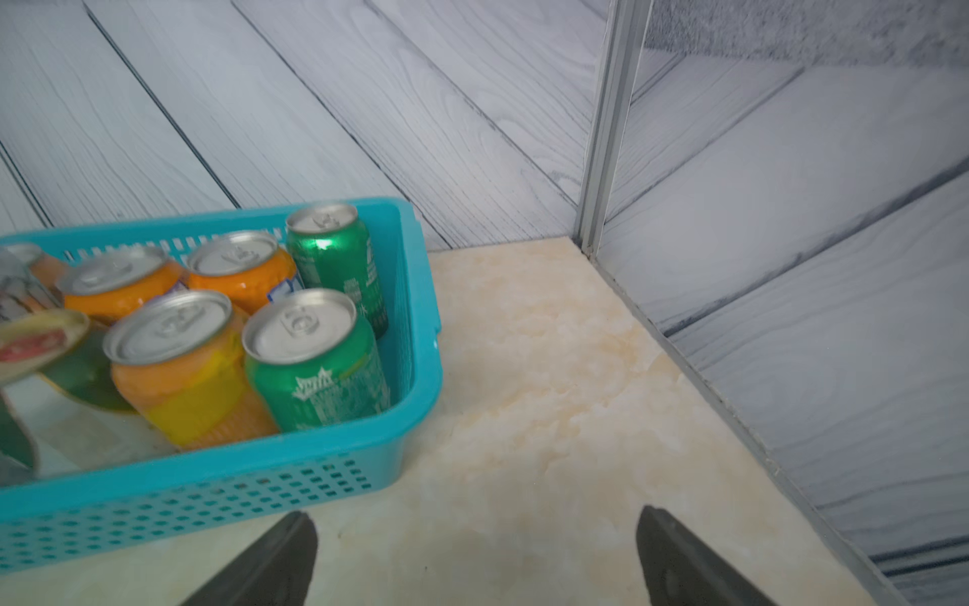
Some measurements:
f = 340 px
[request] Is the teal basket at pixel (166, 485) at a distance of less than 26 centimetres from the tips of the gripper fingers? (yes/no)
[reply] Yes.
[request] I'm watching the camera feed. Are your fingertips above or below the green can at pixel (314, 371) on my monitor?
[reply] Below.
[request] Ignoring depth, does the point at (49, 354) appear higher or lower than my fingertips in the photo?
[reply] Higher.
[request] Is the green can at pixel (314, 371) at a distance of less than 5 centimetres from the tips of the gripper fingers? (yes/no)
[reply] No.
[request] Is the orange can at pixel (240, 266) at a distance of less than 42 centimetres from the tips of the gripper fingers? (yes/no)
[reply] Yes.
